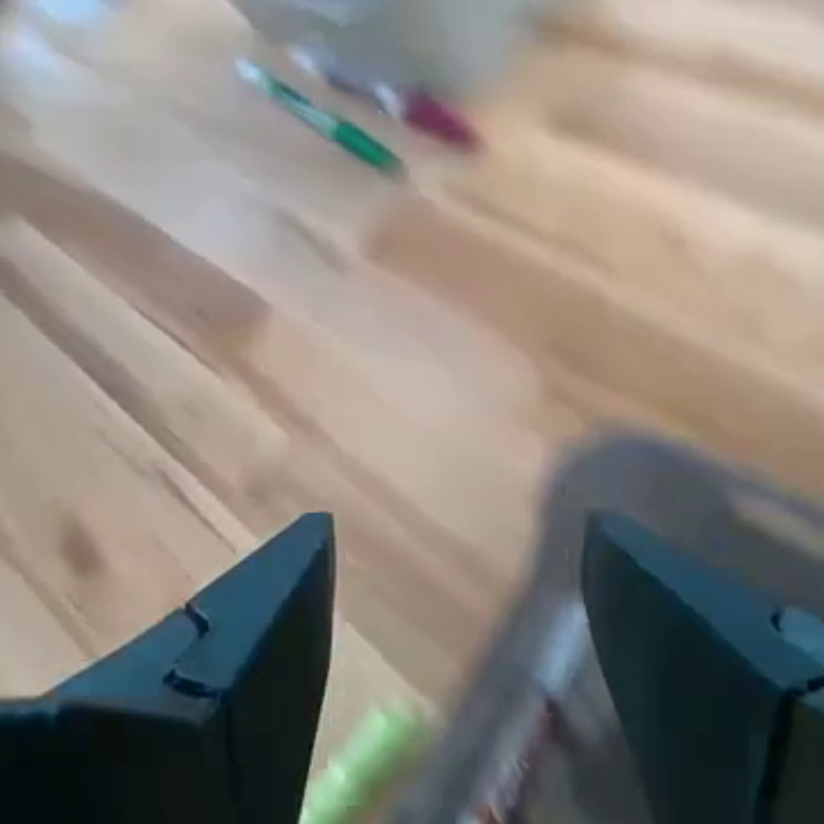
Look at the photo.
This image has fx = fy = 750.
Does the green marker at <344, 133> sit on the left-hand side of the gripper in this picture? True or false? true
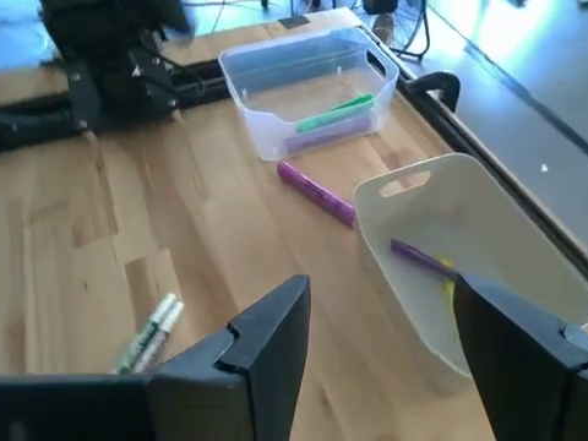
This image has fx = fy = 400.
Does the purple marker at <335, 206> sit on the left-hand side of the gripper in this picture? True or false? true
